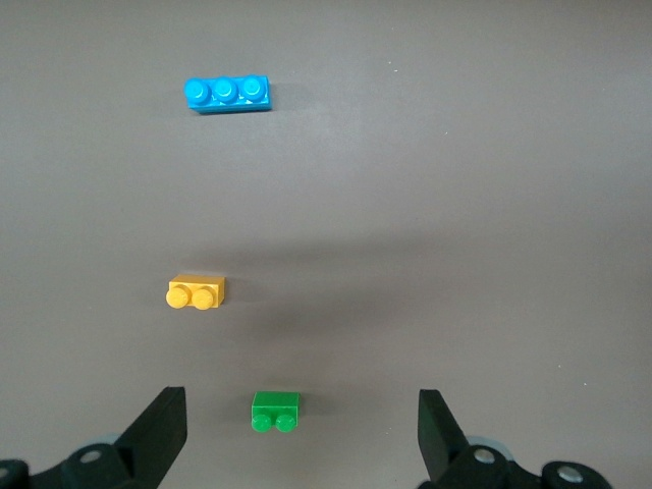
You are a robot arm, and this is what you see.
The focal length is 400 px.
Prompt: Would the block at (x=225, y=94) survive a crop that discards everything to the left of the gripper?
Response: No

Prompt: Cropping in from just one edge, from which edge, bottom or top, would the block at (x=225, y=94) survive longer than the green brick at (x=272, y=408)?
Response: Bottom

Prompt: Suppose a grasp at the current spot misses the green brick at (x=272, y=408). Seen from the camera, which side of the green brick at (x=272, y=408) did the empty grasp land on, right or left?
Response: Right

